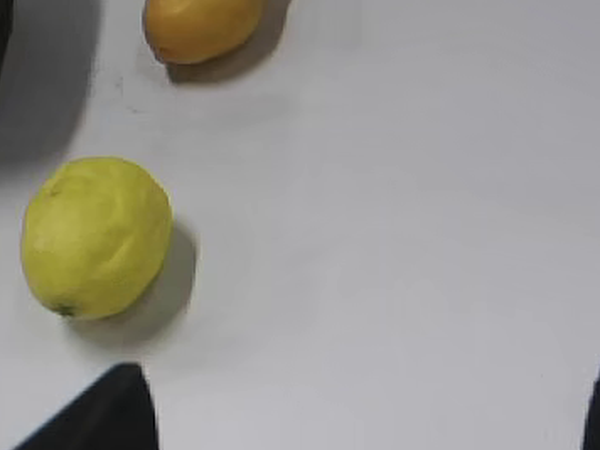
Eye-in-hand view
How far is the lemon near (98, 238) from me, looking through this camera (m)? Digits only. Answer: 0.386
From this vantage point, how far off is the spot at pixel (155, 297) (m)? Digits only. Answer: 0.431
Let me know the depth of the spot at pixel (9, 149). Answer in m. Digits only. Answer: 0.518
